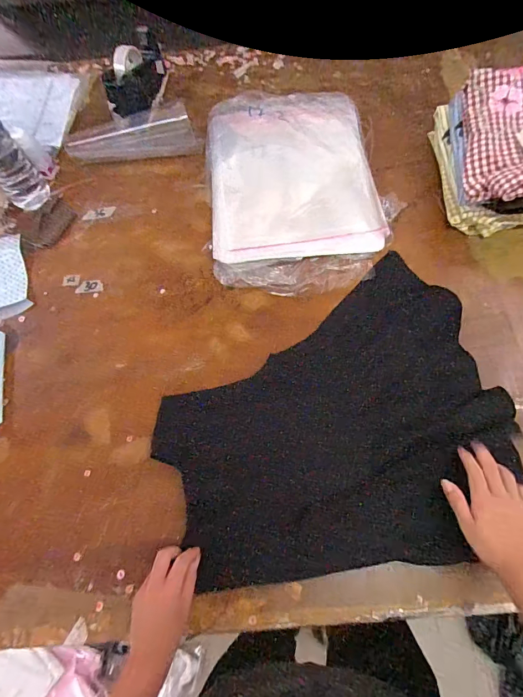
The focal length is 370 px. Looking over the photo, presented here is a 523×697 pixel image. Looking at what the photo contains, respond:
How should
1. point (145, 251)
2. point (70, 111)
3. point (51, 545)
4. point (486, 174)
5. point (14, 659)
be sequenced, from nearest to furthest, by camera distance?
1. point (51, 545)
2. point (486, 174)
3. point (145, 251)
4. point (70, 111)
5. point (14, 659)

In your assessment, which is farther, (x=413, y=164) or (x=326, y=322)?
(x=413, y=164)

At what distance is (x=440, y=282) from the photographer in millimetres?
695

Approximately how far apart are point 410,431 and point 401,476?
69 millimetres

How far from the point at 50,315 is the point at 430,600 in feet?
2.480

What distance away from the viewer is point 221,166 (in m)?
0.735

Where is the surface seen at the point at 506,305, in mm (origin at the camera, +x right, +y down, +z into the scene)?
(434, -76, 658)

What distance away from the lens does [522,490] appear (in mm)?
489

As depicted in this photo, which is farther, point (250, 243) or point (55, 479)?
point (250, 243)

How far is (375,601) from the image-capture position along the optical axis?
0.505 meters

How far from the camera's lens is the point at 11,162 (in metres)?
0.634

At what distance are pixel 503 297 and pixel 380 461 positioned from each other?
14.88 inches

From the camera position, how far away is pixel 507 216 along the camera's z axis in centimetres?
66.9

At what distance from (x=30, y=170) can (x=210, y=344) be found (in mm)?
472

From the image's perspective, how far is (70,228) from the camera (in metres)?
0.748

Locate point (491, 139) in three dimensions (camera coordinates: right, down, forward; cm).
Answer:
(39.9, -36.2, 64.3)

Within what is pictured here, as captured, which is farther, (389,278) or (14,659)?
(14,659)

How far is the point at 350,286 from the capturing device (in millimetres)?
663

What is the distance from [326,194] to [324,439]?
18.20 inches

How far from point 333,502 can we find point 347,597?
0.121 m

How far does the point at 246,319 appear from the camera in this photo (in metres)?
0.662

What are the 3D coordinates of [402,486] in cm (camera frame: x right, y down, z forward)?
(20.8, 20.3, 54.6)

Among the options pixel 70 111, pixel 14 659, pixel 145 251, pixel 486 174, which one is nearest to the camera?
pixel 486 174
